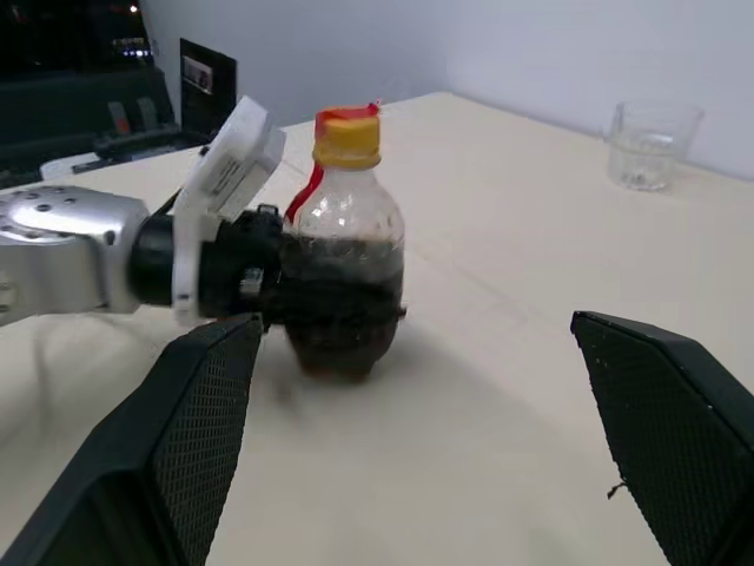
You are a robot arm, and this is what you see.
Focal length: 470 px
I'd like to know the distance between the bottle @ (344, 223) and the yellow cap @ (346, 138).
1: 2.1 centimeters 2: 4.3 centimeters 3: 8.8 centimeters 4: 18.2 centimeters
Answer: 2
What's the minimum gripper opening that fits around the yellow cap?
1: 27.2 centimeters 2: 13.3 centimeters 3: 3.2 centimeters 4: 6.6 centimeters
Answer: 3
